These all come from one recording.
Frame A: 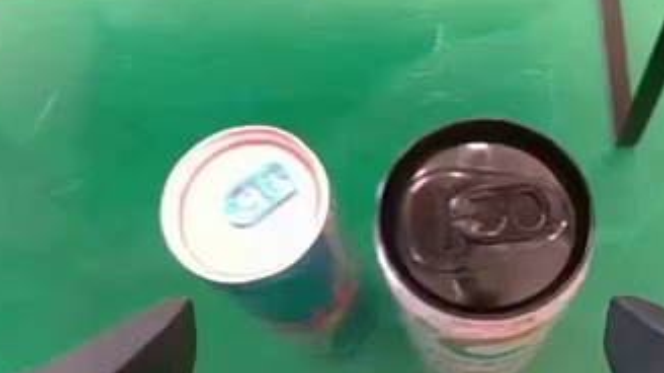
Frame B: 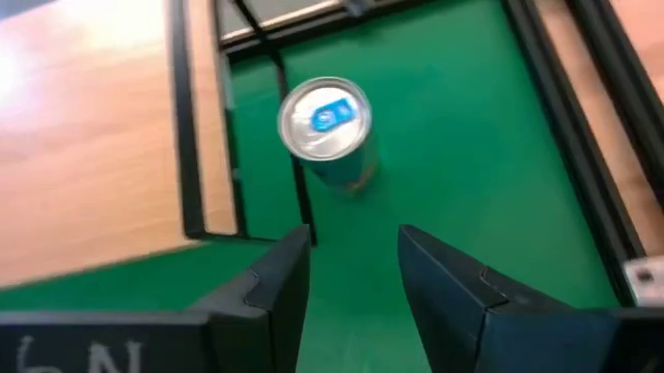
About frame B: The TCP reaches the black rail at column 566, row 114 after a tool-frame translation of 19 centimetres to the right, 1 centimetre up and 19 centimetres forward.
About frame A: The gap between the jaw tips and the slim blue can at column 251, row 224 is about 10 centimetres.
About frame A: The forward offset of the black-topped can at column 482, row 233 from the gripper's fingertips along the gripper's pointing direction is 6 centimetres.
